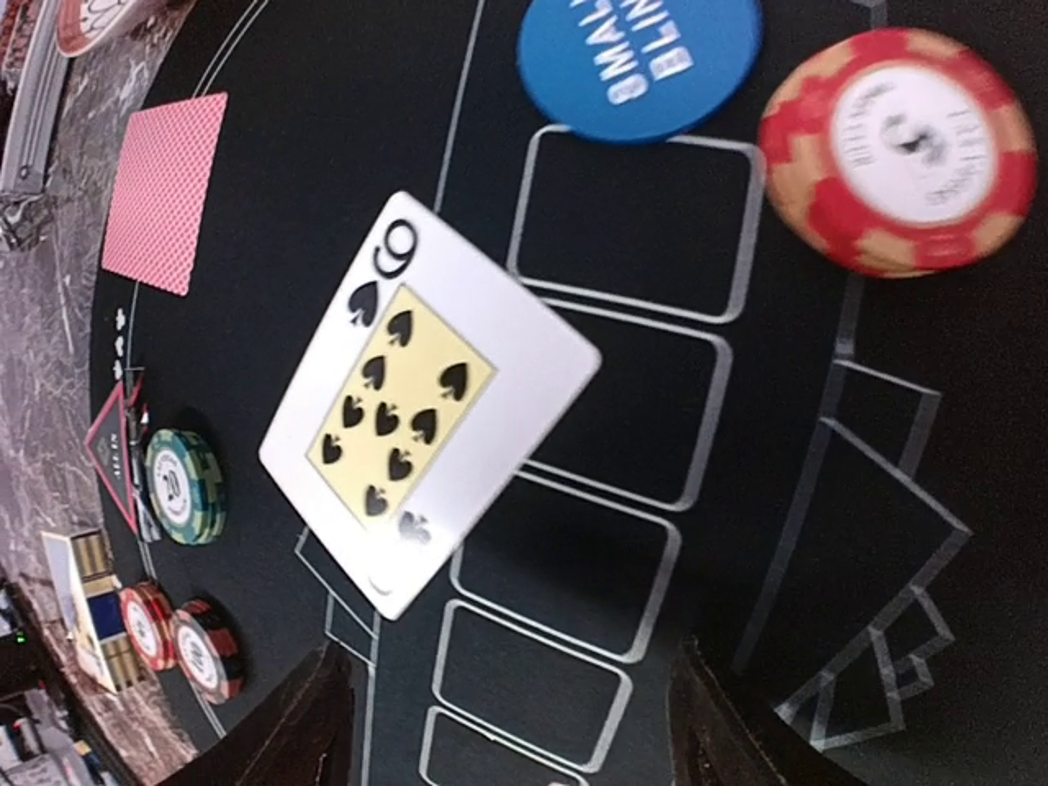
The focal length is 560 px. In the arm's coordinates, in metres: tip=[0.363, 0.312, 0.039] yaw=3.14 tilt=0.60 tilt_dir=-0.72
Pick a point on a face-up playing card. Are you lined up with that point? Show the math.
Face-up playing card: at (434, 375)
Where the gripper would land if lowered straight down: (558, 629)
Offset right in the picture ≈ -0.030 m
Offset up in the picture ≈ 0.054 m
Picture right, in the arm's axes = (cos(yaw), sin(yaw)) = (cos(3.14), sin(3.14)) = (-1.000, 0.002)
Picture up, in the arm's axes = (-sin(yaw), cos(yaw)) = (-0.002, -1.000)
Move = offset right × picture right + offset up × picture up = -0.030 × (-1.000, 0.002) + 0.054 × (-0.002, -1.000) = (0.030, -0.054) m
New position = tip + move = (0.363, 0.312) + (0.030, -0.054) = (0.393, 0.258) m
Distance to move = √(0.030² + (-0.054)²) = 0.062 m
Lined up (within 0.02 m)? 0.062 ≥ 0.02, so no
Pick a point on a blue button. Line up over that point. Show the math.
Blue button: at (616, 69)
Where the gripper would land if lowered straight down: (558, 629)
Offset right in the picture ≈ 0.015 m
Offset up in the picture ≈ 0.113 m
Picture right, in the arm's axes = (cos(yaw), sin(yaw)) = (cos(3.14), sin(3.14)) = (-1.000, 0.002)
Picture up, in the arm's axes = (-sin(yaw), cos(yaw)) = (-0.002, -1.000)
Move = offset right × picture right + offset up × picture up = 0.015 × (-1.000, 0.002) + 0.113 × (-0.002, -1.000) = (-0.015, -0.113) m
New position = tip + move = (0.363, 0.312) + (-0.015, -0.113) = (0.348, 0.199) m
Distance to move = √((-0.015)² + (-0.113)²) = 0.114 m
Already lined up (within 0.02 m)? 0.114 ≥ 0.02, so no
